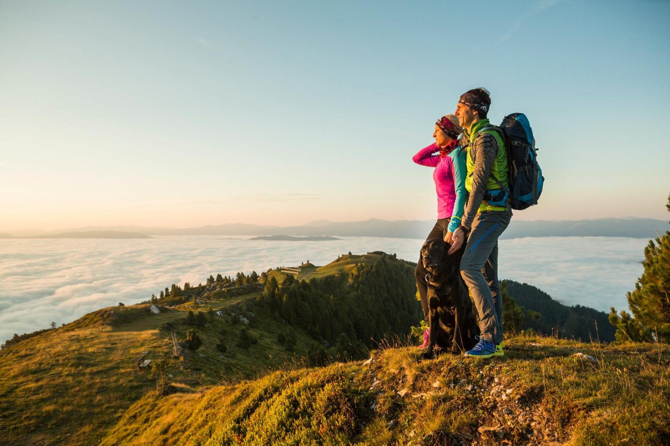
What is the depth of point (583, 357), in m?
4.703
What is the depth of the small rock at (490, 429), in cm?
369.1
